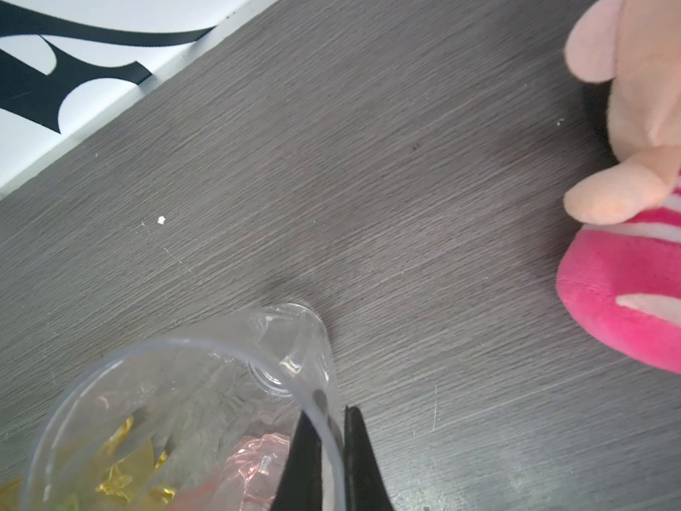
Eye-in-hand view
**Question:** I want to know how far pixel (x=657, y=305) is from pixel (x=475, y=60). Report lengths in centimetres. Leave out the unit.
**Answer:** 17.3

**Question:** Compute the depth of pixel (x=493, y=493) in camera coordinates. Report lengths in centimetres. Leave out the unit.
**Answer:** 18.0

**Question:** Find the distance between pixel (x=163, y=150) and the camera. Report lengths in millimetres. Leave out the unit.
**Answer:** 260

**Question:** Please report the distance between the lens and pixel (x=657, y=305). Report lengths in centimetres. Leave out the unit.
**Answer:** 11.5

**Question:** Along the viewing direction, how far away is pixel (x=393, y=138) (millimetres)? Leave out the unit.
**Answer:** 210

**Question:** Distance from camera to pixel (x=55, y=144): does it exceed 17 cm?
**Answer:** Yes.

